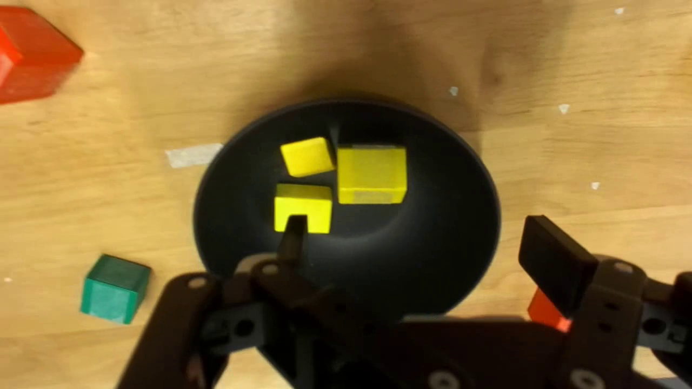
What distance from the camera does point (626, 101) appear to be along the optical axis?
0.252 meters

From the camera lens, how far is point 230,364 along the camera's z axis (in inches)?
15.31

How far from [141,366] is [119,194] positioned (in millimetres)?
239

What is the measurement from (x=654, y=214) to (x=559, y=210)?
2.90 inches

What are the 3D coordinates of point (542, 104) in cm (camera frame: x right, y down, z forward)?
(12.3, -5.9, 25.2)

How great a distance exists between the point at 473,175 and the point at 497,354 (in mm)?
148

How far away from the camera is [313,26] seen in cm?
22.4

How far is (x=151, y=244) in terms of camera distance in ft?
1.004

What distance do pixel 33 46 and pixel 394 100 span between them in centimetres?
19.5

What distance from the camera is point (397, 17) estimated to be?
0.728ft

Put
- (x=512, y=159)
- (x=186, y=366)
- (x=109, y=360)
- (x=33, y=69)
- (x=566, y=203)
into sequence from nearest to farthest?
(x=186, y=366)
(x=33, y=69)
(x=512, y=159)
(x=566, y=203)
(x=109, y=360)

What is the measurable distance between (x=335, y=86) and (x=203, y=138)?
3.67 inches

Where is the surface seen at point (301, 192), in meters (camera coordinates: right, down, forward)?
(-0.031, -0.003, 0.261)

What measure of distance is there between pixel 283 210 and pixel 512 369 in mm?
195

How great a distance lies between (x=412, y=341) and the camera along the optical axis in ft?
0.253

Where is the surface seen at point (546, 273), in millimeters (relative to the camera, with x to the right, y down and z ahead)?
(71, 28, 142)

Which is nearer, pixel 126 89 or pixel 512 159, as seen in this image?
pixel 126 89

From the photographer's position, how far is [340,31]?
22.6cm

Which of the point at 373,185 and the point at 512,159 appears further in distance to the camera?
the point at 512,159

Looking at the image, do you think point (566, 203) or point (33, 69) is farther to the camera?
point (566, 203)

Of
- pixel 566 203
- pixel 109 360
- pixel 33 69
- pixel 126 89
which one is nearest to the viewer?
pixel 33 69

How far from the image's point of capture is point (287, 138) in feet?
0.792

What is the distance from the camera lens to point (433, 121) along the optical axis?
0.193 meters
